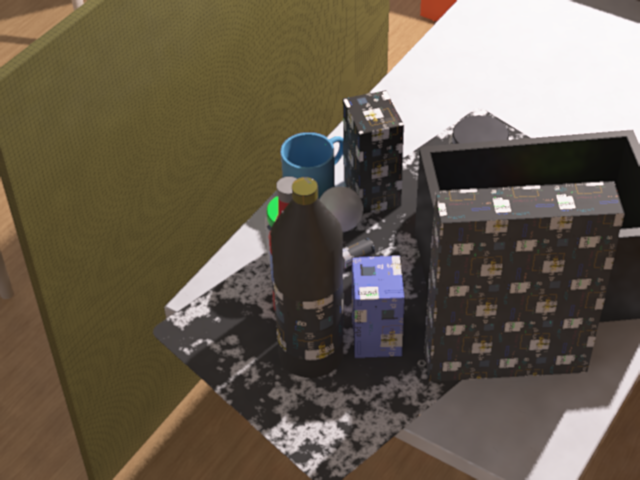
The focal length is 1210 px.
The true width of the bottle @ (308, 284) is 9 cm.
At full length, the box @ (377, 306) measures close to 14 cm.
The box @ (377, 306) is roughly 7 cm across.
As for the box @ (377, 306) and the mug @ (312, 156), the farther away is the mug.
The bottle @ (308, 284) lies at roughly 147 cm from the camera.
